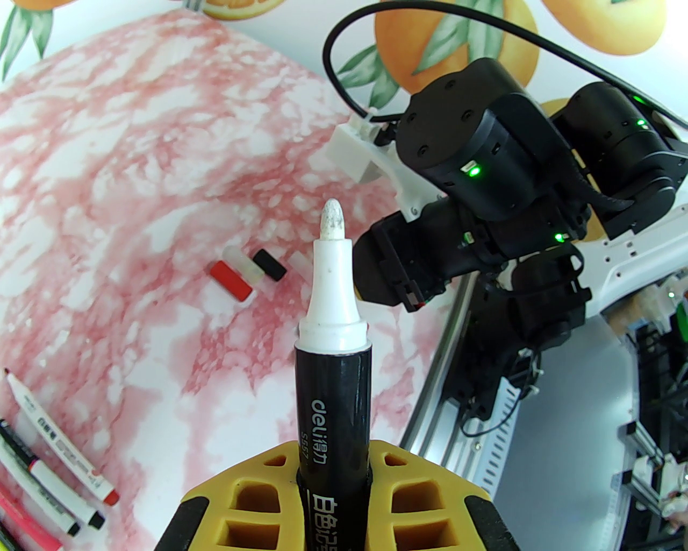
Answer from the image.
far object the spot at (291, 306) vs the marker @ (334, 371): the spot at (291, 306)
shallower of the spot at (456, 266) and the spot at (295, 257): the spot at (456, 266)
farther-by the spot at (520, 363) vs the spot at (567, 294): 12.5cm
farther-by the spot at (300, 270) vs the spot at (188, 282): 4.7cm
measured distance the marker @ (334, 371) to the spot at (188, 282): 25.8cm
